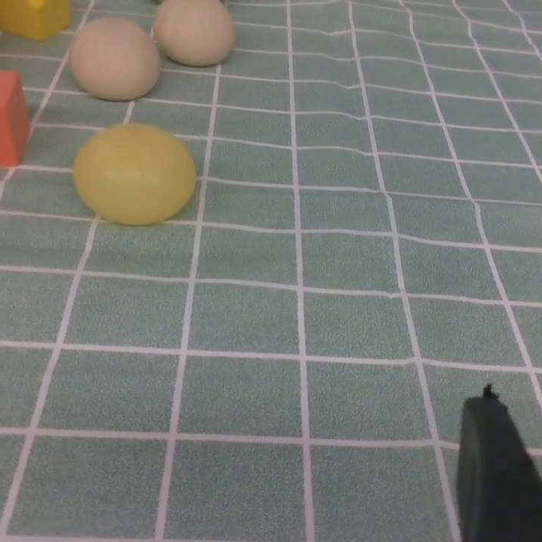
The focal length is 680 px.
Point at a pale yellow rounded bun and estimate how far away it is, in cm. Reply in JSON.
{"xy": [113, 57], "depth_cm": 39.2}
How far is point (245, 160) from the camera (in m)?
0.374
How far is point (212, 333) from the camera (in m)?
0.280
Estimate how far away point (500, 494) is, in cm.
8.3
